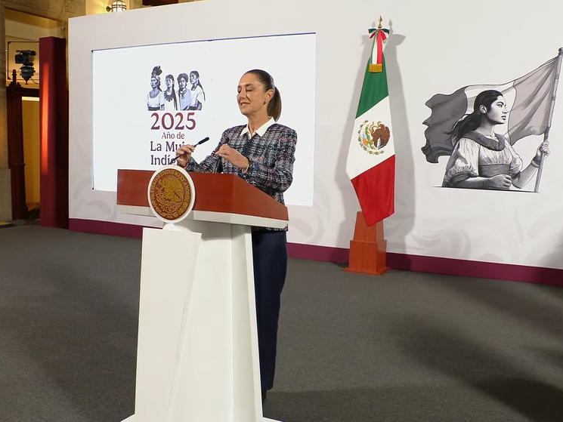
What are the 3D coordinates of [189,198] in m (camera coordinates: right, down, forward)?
(-0.26, -0.04, 1.54)

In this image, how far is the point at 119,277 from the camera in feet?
16.1

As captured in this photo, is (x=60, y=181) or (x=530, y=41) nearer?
(x=530, y=41)

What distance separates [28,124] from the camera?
31.8 ft

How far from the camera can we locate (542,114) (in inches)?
199

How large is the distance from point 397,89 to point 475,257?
1.80 m

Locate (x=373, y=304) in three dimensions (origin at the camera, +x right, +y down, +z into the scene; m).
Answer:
(0.70, 0.72, 4.29)

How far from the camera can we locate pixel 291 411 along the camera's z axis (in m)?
2.45

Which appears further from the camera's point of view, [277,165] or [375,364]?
[375,364]

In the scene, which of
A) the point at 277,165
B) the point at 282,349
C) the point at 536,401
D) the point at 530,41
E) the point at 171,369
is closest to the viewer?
the point at 171,369

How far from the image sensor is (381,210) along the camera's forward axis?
5.20 meters

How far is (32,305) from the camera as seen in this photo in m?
3.98

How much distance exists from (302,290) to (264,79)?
2806 millimetres

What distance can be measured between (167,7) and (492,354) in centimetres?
530

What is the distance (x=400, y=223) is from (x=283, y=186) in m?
3.71

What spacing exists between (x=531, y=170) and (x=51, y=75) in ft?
20.0

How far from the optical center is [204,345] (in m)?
1.67

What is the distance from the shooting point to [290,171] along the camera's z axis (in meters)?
2.13

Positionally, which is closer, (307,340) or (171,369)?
(171,369)

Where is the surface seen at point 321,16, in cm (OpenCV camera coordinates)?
(41, -200, 577)

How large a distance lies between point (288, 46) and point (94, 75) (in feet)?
9.21

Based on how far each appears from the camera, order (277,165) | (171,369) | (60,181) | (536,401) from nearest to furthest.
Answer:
(171,369) → (277,165) → (536,401) → (60,181)

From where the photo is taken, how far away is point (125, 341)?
329 centimetres
